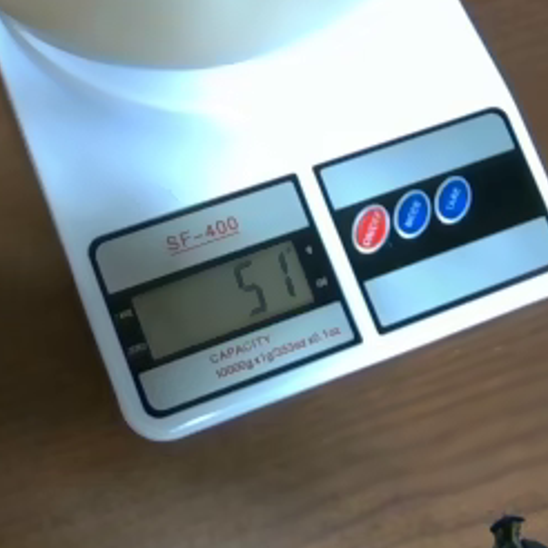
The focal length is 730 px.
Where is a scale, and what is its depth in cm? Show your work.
Pixel: (301, 199)
Endpoints: (59, 227), (495, 68)
Apparent size = √((495 - 59)² + (227 - 68)²) = 464 px
True size ≈ 14.9 cm
Depth = focal length · true size / apparent size = 730 · 14.9 / 464 = 23.4 cm
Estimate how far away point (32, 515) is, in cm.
21.2
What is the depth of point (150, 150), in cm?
22.0
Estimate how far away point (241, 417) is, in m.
0.224
